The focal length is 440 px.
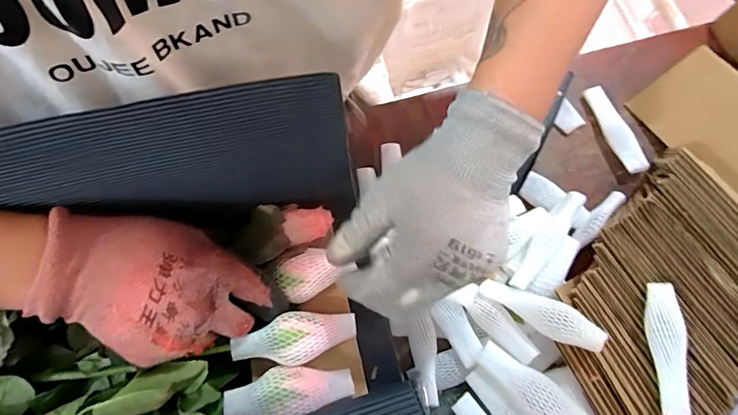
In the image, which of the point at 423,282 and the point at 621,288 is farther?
the point at 621,288

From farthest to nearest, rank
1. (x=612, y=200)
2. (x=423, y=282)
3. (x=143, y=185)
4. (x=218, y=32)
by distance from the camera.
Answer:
(x=612, y=200) → (x=143, y=185) → (x=423, y=282) → (x=218, y=32)

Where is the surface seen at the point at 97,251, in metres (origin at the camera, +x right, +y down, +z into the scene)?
(-0.149, 0.024, 0.241)

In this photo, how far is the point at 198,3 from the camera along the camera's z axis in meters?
0.190

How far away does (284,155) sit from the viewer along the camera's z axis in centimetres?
30.6

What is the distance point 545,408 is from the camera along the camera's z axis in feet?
1.105

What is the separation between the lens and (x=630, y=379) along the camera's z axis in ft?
1.111

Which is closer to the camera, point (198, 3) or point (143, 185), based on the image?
point (198, 3)

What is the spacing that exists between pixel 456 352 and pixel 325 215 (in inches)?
6.07

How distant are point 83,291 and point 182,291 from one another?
0.052 m

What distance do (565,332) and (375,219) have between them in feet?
0.569

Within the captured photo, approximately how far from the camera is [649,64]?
461 mm

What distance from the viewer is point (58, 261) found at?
23.2cm

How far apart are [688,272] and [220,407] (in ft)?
1.157

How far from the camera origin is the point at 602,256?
1.173 feet

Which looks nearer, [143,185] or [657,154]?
[143,185]

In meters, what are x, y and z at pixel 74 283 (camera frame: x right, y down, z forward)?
(-0.160, 0.040, 0.240)

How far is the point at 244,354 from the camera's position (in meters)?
0.303

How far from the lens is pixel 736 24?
46.4 centimetres

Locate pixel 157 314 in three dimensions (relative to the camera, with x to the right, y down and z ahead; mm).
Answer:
(-118, 59, 249)

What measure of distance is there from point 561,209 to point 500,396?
155 mm

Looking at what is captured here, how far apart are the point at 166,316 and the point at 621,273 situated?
0.326 metres

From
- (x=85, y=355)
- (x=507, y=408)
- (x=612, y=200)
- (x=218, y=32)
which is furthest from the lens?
(x=612, y=200)
